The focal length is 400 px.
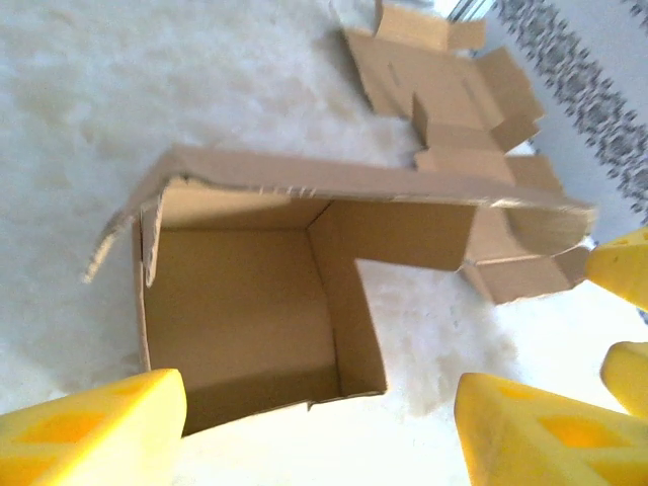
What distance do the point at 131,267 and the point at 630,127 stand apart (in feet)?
2.211

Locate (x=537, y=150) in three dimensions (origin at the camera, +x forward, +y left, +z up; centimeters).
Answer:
(67.7, -37.7, 16.5)

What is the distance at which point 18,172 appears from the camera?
27.7cm

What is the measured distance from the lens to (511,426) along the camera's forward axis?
6.9 cm

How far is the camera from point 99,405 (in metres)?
0.073

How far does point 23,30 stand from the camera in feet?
1.073

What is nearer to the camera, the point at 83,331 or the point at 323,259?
the point at 83,331

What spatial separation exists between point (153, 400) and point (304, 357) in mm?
236

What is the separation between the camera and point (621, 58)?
561 millimetres

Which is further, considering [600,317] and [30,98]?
[600,317]

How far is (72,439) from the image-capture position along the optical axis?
6.6cm

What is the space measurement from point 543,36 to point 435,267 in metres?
0.627

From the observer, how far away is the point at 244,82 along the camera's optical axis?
40.9 cm

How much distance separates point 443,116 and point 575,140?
10.11 inches

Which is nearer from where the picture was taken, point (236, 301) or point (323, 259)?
point (236, 301)

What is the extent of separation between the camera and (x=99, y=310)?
0.261 m

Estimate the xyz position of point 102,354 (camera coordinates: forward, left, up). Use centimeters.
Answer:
(25.1, 13.6, -6.9)

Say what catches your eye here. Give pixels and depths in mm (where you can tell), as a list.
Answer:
- unfolded flat cardboard blank (446, 91): 570 mm
- box (243, 304): 304 mm
- lid (354, 182)
